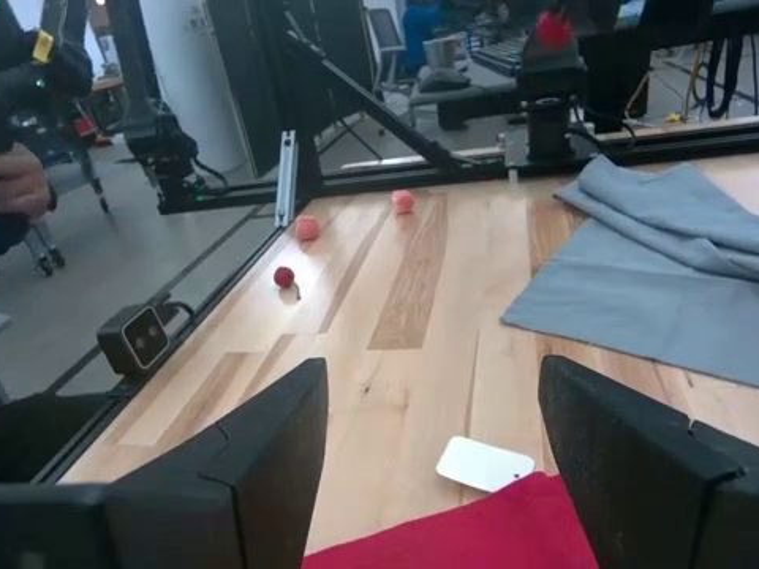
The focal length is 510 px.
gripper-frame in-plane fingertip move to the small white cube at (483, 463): right: 4.5 centimeters, down: 14.2 centimeters
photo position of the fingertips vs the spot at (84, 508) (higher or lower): higher
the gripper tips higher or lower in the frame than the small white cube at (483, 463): higher
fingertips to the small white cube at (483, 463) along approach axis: 14.3 centimeters
